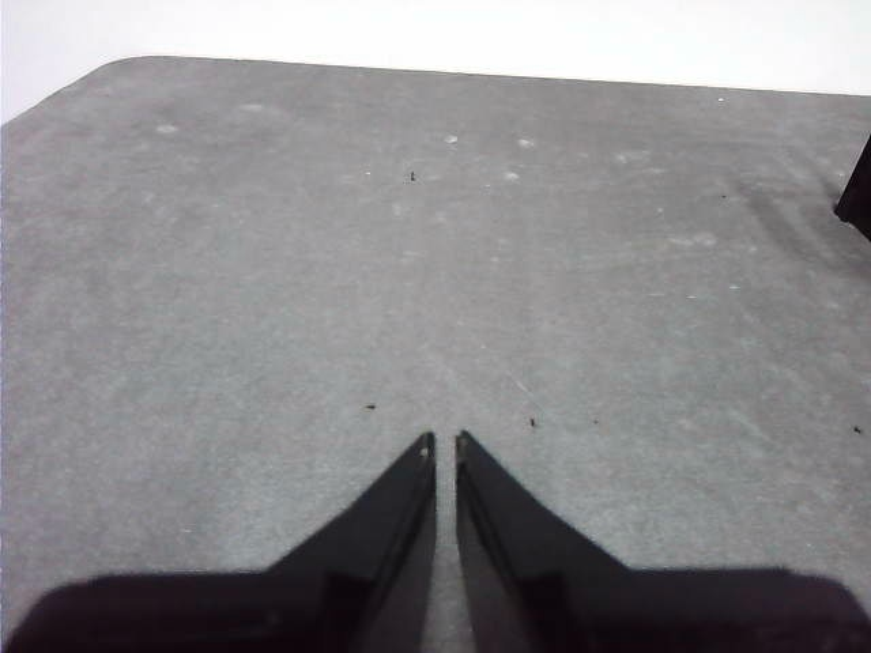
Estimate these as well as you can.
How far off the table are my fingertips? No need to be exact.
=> 98 mm
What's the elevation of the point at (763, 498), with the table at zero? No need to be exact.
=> 0 mm
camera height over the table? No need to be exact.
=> 201 mm
